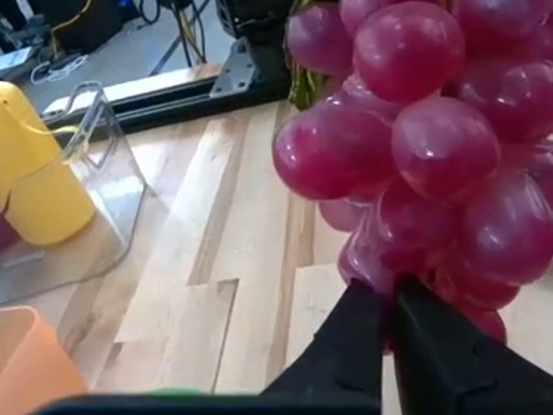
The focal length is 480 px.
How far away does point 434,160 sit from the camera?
8.9cm

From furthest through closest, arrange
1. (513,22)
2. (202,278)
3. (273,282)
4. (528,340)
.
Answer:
(202,278), (273,282), (528,340), (513,22)

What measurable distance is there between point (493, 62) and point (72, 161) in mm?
350

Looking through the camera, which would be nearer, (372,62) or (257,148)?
(372,62)

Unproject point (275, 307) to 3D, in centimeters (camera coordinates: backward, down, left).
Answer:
(-32.8, 6.8, 0.0)

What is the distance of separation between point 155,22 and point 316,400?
4.85 metres

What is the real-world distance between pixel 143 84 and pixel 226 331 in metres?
0.51

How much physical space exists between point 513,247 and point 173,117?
56.1 centimetres

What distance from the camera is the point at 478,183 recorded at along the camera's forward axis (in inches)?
3.67

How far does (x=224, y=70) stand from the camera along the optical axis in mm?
631

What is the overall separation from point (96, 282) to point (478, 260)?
37.3 centimetres

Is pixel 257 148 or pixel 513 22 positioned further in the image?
pixel 257 148

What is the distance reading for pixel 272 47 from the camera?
551 millimetres

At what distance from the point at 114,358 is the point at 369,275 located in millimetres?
288

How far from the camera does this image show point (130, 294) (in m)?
0.39

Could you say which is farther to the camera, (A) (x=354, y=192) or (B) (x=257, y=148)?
(B) (x=257, y=148)

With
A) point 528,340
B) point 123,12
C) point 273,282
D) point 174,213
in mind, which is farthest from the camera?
point 123,12

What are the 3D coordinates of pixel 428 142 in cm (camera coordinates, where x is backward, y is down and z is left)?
(-9.0, -1.3, -2.9)

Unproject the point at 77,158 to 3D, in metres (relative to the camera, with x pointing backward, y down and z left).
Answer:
(-0.391, -0.037, 0.151)

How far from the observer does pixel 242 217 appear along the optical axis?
42.0cm

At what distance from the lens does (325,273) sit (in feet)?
1.11

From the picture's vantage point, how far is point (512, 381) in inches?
2.26

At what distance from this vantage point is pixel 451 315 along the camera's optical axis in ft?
0.26
